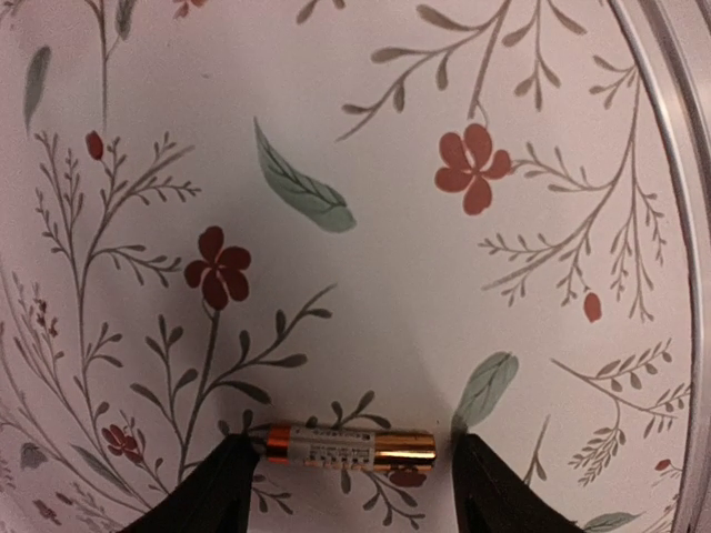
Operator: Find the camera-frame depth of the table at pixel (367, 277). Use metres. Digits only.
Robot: 0.085
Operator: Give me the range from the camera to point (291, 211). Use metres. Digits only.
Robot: 0.083
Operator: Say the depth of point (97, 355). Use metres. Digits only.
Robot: 0.092
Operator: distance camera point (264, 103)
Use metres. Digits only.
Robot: 0.078
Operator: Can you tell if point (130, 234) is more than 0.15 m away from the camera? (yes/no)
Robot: No
